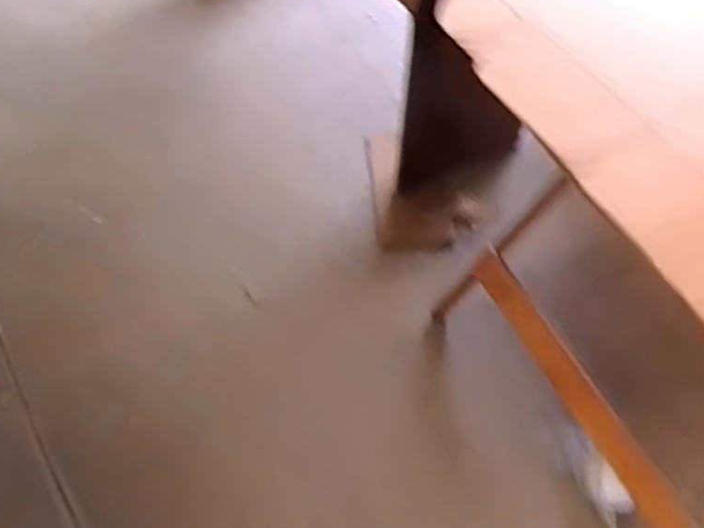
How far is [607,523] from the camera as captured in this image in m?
1.414

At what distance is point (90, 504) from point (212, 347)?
39.5cm

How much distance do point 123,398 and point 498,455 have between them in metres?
0.799

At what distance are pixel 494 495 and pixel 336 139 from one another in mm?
939

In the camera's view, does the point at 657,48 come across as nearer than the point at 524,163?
Yes

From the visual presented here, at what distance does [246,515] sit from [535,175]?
1.039m

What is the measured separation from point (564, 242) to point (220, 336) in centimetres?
80.7

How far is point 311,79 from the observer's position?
2.282m

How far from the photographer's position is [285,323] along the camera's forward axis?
65.17 inches

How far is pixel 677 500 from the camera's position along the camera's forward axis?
1.368m

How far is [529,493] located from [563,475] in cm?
7.8

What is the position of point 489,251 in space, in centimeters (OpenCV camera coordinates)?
(28.7, -2.6, 148.7)

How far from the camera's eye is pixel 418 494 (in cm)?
153.9

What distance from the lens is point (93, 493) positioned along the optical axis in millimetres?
1468

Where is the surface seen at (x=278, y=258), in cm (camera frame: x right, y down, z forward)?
(-17.1, -1.2, 169.3)

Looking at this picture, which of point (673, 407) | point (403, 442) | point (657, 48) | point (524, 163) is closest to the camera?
point (657, 48)

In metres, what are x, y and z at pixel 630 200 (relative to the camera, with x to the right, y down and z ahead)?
(0.351, -0.080, 0.896)

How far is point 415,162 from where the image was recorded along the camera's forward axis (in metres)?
1.702

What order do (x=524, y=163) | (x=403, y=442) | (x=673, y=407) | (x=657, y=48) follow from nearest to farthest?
(x=657, y=48), (x=673, y=407), (x=403, y=442), (x=524, y=163)

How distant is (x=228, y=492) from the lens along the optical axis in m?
1.542

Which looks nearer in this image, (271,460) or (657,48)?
(657,48)

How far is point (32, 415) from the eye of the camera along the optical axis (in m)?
1.481

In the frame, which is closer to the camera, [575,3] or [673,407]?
[575,3]
